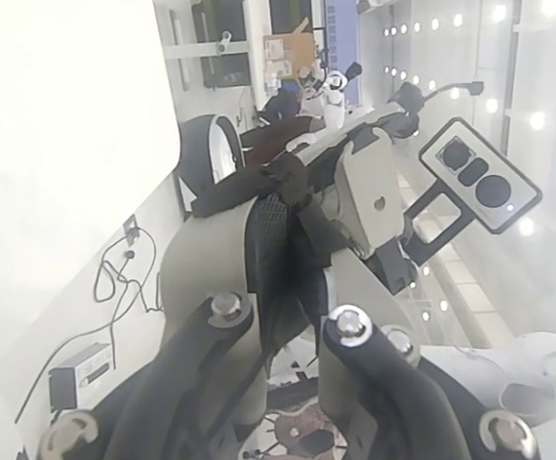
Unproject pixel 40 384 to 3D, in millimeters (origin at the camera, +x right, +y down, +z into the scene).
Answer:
(-712, 459, 1378)

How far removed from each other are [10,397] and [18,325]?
1.12 m

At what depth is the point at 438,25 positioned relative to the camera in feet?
21.69

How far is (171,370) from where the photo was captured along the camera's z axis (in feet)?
0.29

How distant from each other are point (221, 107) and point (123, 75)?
10.238 ft

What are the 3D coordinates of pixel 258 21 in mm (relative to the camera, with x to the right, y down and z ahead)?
(-92, -1043, 2128)

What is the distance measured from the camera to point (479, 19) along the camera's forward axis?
634.1 centimetres

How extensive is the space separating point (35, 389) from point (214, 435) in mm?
1504

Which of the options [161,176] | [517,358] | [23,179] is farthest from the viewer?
[161,176]

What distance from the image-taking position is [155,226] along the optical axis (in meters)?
2.27

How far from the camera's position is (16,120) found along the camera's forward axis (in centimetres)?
35.0

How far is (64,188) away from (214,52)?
186.4cm

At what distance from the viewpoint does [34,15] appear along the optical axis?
0.38 meters

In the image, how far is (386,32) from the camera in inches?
265.47

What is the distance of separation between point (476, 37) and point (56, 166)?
749.2 cm

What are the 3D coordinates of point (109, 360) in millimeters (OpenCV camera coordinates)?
(-618, 478, 1675)

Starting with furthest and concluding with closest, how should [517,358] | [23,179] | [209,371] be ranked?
[517,358], [23,179], [209,371]

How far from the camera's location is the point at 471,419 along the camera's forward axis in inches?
3.03

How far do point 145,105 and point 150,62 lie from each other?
0.248ft

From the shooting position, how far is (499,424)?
0.07 m

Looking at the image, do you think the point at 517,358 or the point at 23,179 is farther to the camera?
the point at 517,358

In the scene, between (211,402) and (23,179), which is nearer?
(211,402)
